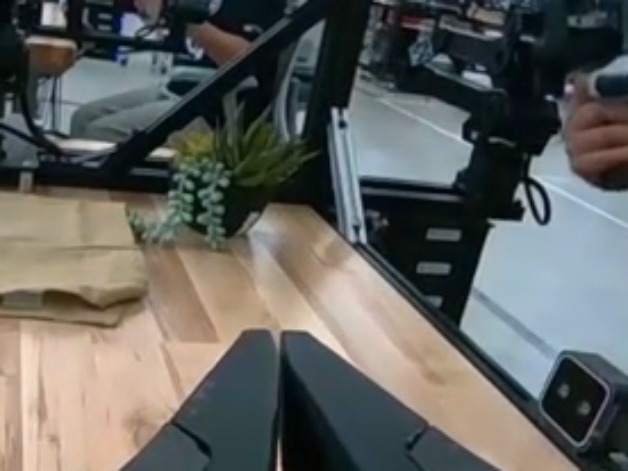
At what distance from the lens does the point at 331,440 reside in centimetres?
7.6

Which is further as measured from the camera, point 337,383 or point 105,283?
point 105,283

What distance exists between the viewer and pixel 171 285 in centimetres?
57.7

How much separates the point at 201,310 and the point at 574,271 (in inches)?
149.15

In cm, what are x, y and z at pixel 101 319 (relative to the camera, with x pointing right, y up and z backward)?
(-14.8, -5.9, -49.8)

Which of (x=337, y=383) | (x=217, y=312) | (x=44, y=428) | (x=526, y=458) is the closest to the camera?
(x=337, y=383)

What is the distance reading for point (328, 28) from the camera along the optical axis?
2.588 ft

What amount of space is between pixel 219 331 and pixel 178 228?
175 millimetres

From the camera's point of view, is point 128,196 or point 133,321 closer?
point 133,321

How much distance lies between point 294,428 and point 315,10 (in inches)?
28.71

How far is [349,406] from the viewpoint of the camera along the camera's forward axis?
0.081 m

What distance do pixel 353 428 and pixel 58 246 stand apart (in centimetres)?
55.1

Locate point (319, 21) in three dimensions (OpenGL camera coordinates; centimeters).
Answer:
(0.3, 22.7, -79.0)

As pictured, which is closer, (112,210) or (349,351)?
(349,351)

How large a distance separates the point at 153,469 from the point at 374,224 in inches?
32.95

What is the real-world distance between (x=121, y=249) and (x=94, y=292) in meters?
0.091

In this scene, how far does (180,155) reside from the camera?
27.17 inches

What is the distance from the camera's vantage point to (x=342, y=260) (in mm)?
709

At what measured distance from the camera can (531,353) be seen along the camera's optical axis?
2989 millimetres

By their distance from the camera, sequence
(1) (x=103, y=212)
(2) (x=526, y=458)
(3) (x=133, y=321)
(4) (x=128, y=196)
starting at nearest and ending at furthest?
(2) (x=526, y=458)
(3) (x=133, y=321)
(1) (x=103, y=212)
(4) (x=128, y=196)

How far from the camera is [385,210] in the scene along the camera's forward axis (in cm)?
89.8

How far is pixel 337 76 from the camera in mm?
809

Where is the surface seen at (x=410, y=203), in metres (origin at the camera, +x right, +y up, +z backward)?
(0.112, 0.038, -0.907)
